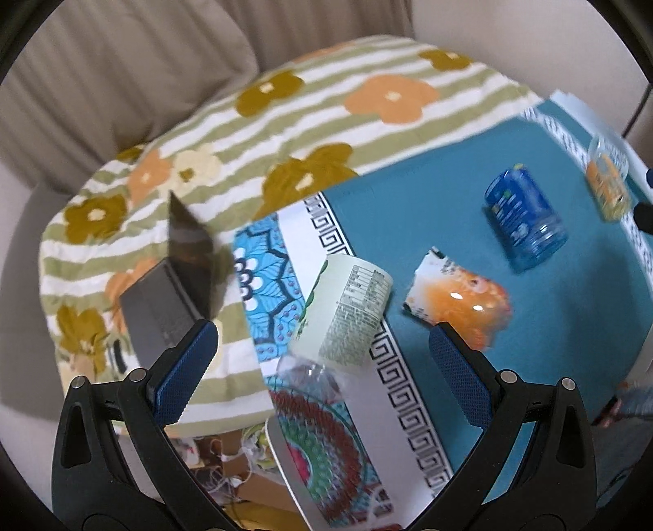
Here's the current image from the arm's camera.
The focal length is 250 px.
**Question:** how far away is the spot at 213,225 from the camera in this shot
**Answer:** 23.0 in

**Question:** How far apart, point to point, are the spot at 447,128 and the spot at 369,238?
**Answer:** 19.5 in

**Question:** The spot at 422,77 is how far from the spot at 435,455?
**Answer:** 37.3 in

